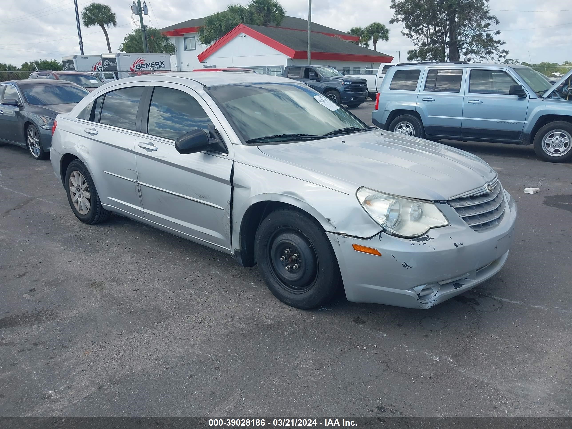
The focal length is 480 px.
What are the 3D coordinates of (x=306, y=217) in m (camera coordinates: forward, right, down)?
(3.32, 0.14, 0.02)

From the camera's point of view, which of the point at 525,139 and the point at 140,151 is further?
the point at 525,139

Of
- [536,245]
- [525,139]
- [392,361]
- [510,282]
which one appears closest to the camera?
[392,361]

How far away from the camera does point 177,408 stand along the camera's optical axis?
260 centimetres

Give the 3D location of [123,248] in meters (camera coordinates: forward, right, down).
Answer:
(4.96, -1.66, 0.35)

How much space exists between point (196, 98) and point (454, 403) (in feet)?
9.91

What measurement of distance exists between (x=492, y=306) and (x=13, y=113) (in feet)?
32.9

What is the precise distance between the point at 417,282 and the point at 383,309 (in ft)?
2.26

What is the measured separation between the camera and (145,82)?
4664 millimetres

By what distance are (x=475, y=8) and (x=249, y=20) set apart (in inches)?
752

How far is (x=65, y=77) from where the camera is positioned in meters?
15.1

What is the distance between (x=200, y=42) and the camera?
44250mm

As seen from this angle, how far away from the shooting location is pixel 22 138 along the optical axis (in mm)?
9984

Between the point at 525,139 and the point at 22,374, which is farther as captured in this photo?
the point at 525,139

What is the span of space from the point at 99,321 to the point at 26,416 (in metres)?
1.02

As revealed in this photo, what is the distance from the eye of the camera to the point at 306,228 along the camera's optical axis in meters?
3.29

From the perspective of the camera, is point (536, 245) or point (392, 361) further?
point (536, 245)

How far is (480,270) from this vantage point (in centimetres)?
336

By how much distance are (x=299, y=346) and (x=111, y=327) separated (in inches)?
53.5

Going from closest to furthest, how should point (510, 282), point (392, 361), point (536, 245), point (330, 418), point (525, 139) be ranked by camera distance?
point (330, 418)
point (392, 361)
point (510, 282)
point (536, 245)
point (525, 139)

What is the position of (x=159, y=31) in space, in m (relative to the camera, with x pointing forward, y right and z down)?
(46.62, -12.17, -17.64)

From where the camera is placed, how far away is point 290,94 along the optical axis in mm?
4602

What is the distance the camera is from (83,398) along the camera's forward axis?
8.83 ft
